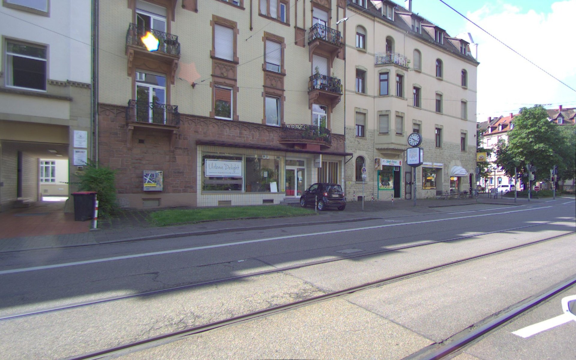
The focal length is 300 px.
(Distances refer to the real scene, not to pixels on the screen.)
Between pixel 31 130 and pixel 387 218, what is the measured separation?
16.7m

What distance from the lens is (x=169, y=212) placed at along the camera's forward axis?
12363 millimetres

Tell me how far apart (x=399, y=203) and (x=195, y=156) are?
14.1 m

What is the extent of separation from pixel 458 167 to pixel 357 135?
14.6 meters

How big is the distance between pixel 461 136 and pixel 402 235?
30.7 m

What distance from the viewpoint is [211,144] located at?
17423 mm

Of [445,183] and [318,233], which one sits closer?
[318,233]

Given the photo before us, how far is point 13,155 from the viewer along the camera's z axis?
16549mm

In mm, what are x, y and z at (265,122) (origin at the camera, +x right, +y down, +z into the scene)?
(-1678, -3845, 19687)

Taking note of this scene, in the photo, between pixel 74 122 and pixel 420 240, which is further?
pixel 74 122

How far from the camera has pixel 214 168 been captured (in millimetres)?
17525

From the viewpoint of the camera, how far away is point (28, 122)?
13431mm

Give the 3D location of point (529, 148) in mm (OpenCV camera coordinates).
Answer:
(37134, -4996, 45878)

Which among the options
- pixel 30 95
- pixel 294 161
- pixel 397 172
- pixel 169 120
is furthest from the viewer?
pixel 397 172

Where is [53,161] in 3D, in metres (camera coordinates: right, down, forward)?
(-26.30, -2.20, 32.78)

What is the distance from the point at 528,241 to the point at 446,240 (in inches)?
83.0

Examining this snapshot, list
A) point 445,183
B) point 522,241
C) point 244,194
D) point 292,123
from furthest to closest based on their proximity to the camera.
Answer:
1. point 445,183
2. point 292,123
3. point 244,194
4. point 522,241

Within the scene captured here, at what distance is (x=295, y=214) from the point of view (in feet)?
45.2

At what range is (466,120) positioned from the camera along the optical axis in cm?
3409

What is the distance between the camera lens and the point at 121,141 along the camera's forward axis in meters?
14.9

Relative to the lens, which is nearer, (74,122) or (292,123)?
(74,122)

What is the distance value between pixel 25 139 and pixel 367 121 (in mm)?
21926

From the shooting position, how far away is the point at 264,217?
1260 cm
